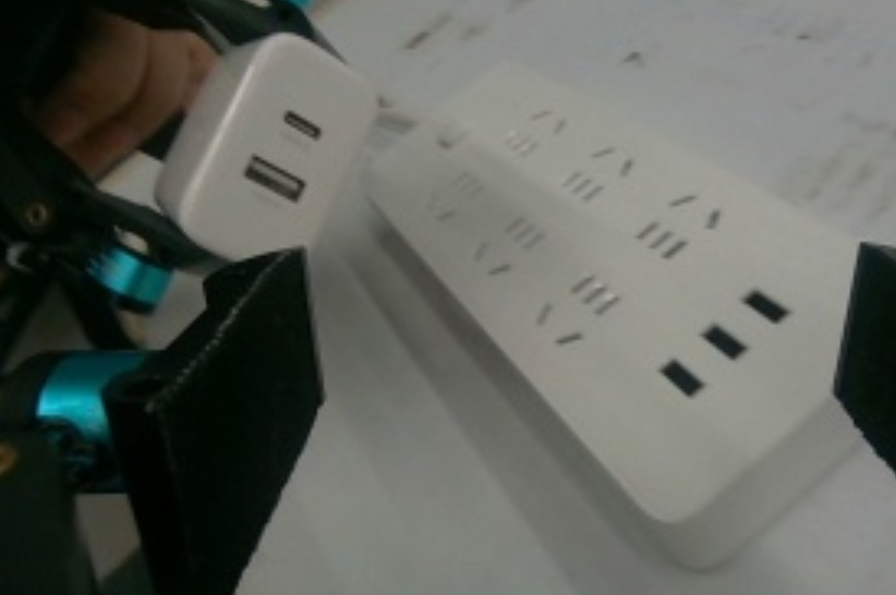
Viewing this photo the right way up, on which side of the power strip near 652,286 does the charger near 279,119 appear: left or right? left
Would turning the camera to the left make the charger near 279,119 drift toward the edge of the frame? no
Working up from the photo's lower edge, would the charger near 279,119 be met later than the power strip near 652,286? yes
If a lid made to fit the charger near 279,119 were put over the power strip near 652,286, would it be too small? yes
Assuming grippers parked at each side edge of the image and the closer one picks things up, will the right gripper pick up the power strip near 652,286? yes
